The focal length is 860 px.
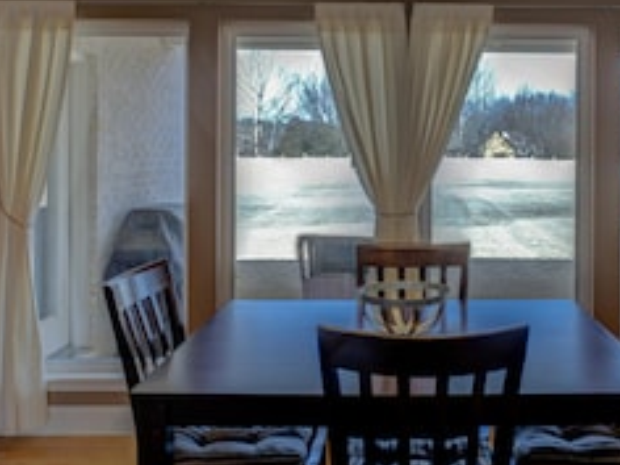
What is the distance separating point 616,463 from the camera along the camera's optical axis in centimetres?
227

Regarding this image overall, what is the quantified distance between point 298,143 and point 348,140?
0.96ft

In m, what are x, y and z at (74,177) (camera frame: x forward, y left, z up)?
(4.53, 1.16, 0.30)

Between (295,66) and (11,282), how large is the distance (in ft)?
5.52

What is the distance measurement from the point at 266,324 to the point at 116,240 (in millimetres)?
1740

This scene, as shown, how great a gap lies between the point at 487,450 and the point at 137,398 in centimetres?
117

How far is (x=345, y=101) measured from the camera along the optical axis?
4.07m

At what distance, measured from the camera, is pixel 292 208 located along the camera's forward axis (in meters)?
4.36

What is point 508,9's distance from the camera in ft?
13.2

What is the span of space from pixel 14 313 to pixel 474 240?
2223 mm

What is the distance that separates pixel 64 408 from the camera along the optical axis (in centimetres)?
448

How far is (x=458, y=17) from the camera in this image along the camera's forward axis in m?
3.96

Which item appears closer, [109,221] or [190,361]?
[190,361]

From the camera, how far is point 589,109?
4.08m

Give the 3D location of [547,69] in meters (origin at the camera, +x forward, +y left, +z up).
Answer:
(4.13, -1.20, 0.82)

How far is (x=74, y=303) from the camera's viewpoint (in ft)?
15.2

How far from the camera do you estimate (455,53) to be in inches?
157

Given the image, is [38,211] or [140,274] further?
[38,211]

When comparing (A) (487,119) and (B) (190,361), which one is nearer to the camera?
(B) (190,361)

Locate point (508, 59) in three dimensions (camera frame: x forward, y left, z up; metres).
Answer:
(4.14, -1.00, 0.87)

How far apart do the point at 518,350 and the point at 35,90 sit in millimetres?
3015
